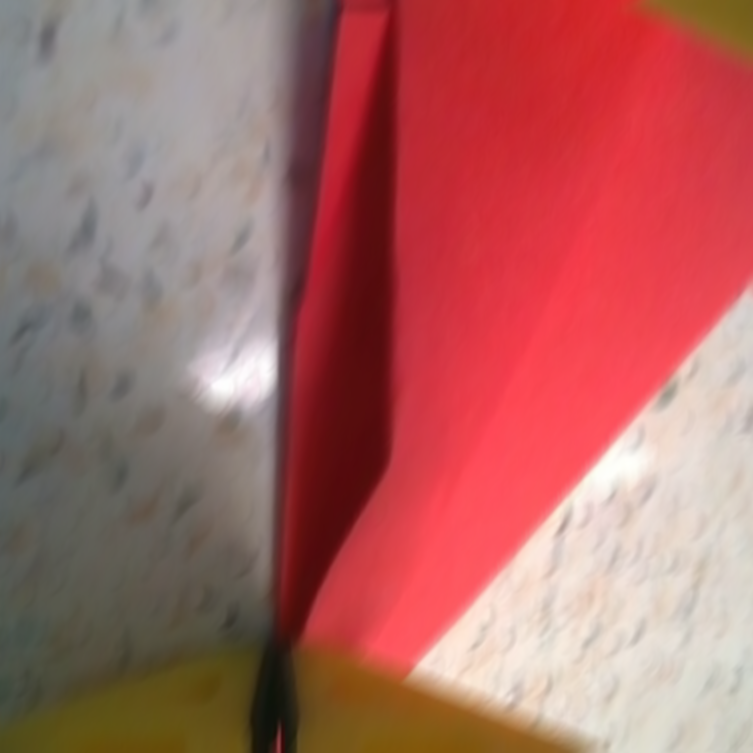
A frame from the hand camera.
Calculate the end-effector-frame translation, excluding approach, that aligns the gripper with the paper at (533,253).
2.8 cm to the right and 4.8 cm up, roughly.
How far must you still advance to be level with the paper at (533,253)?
Roughly 1.6 cm.
